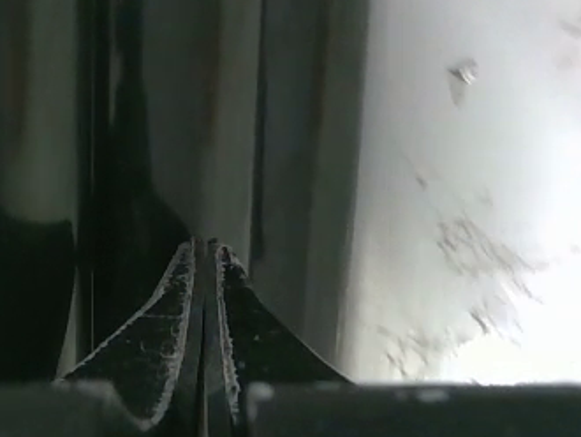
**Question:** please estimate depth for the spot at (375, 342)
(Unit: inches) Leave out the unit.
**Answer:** 10.1

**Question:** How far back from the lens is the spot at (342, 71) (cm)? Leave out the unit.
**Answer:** 21.4

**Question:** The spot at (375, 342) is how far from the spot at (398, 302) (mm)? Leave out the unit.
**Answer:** 19

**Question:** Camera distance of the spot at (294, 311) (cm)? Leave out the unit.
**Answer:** 22.6

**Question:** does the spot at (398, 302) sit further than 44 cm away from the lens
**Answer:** Nope.

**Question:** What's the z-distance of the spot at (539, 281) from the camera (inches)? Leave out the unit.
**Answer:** 8.7

